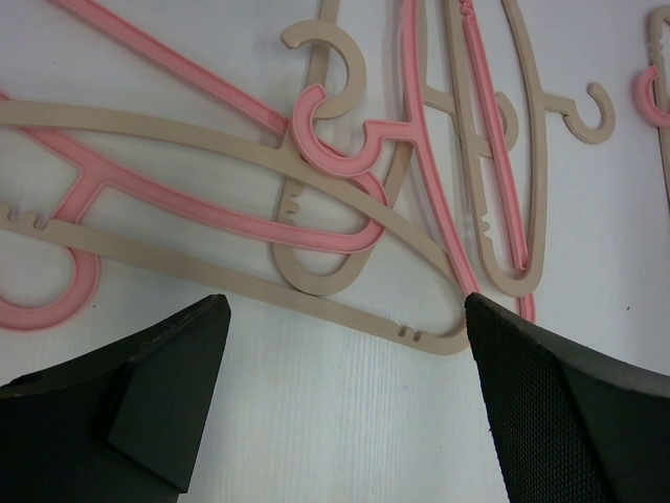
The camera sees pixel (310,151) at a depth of 30.6 centimeters.
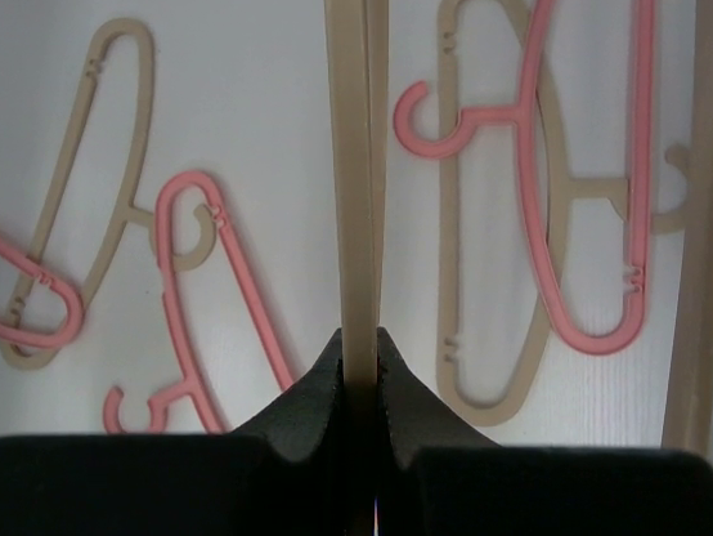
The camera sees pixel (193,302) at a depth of 53.8 centimeters.
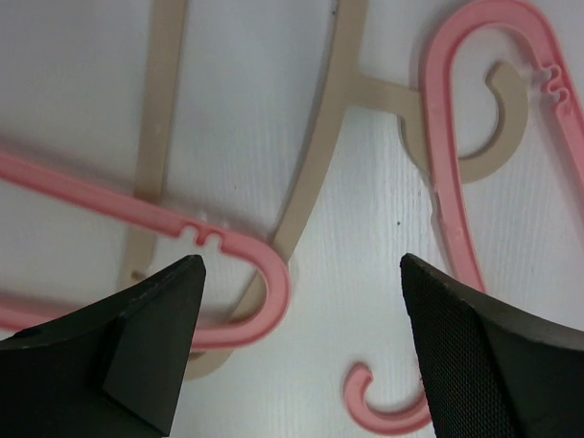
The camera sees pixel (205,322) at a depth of 25.3 centimeters.
